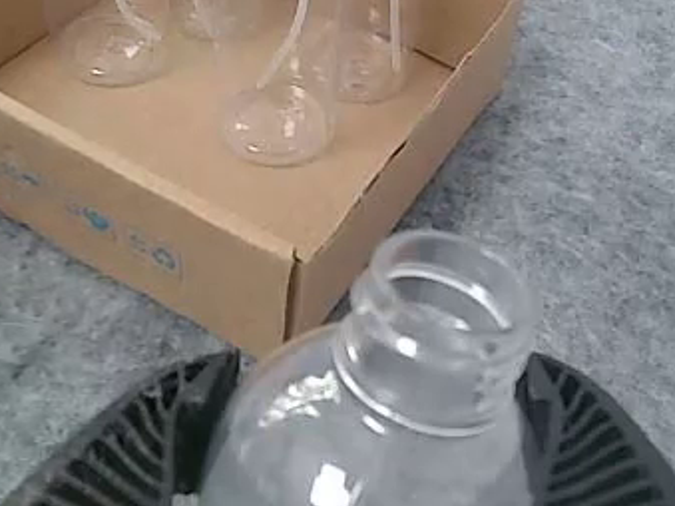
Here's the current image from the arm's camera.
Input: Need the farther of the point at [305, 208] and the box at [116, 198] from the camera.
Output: The point at [305, 208], I'd say.
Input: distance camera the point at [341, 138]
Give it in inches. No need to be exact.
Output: It's roughly 12 inches from the lens.
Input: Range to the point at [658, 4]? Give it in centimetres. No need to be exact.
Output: It's roughly 39 centimetres from the lens.
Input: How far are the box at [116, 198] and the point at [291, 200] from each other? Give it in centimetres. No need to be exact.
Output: ~7 centimetres
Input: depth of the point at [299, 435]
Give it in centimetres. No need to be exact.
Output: Somewhere near 12 centimetres.
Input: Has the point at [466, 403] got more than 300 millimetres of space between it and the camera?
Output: no
